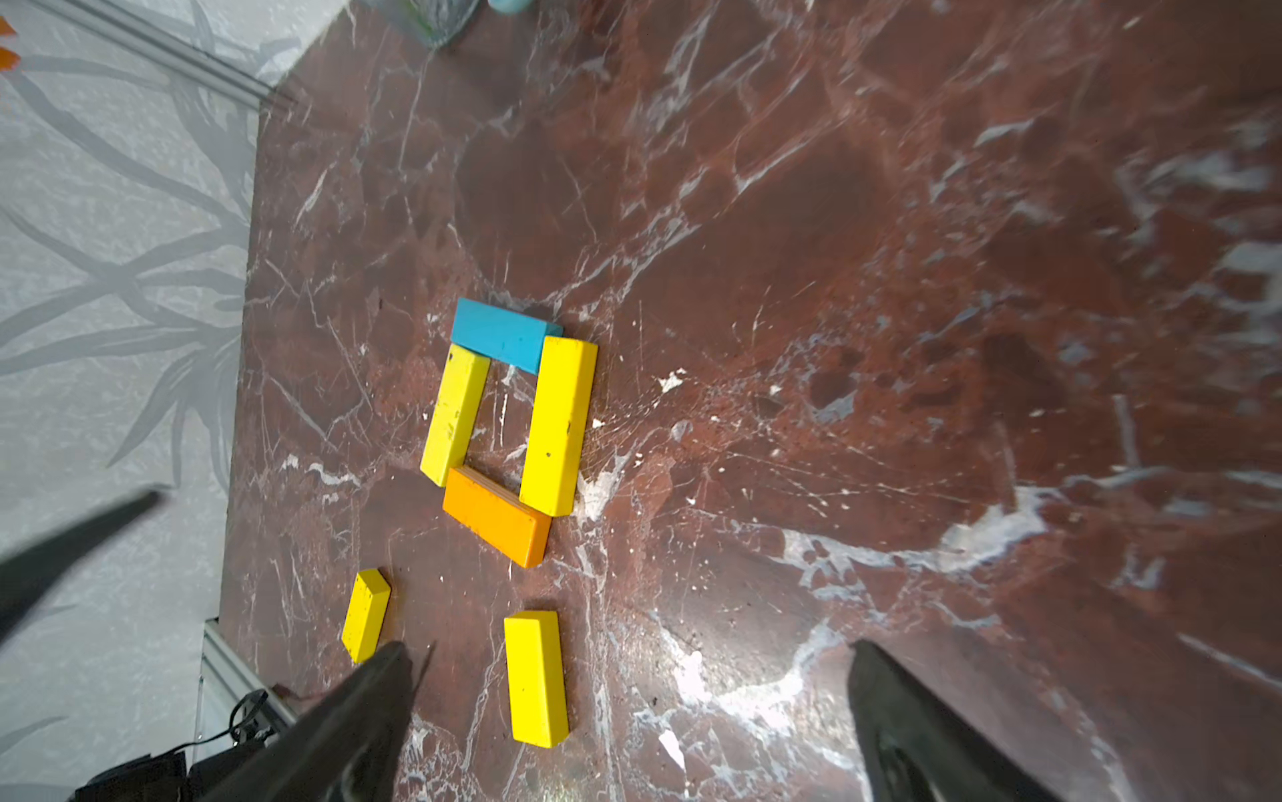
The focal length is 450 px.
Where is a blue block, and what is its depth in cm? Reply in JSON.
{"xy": [503, 336], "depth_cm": 28.0}
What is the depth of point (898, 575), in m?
0.165
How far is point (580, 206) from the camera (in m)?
0.268
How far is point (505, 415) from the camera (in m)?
0.296
